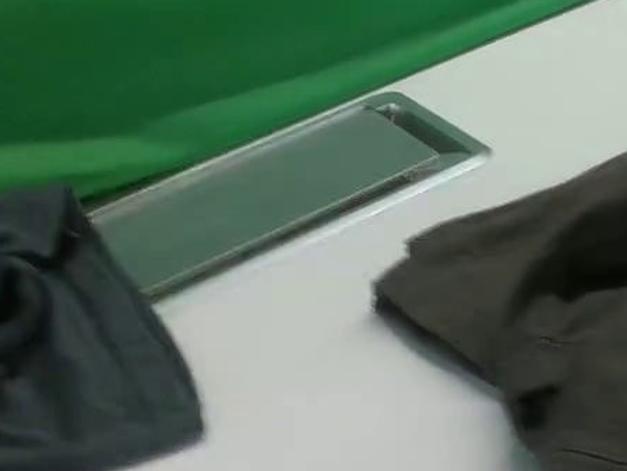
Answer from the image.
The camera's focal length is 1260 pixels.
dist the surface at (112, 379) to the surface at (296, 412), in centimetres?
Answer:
Just about 8.6 centimetres.
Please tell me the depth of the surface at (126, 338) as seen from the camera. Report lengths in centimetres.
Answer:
That's 55.7 centimetres.
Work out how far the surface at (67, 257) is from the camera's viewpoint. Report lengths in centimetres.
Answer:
Roughly 61.8 centimetres.
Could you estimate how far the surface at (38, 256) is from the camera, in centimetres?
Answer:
Its depth is about 58.0 centimetres.
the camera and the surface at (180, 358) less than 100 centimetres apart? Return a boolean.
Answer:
True
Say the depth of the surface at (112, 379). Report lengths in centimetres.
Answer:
Looks like 53.8 centimetres.
